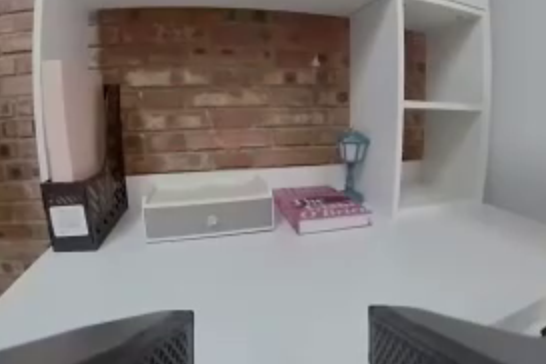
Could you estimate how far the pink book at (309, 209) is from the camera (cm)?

62.8 centimeters

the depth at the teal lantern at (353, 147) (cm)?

73.0 centimeters

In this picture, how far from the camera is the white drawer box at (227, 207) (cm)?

55.1 centimeters

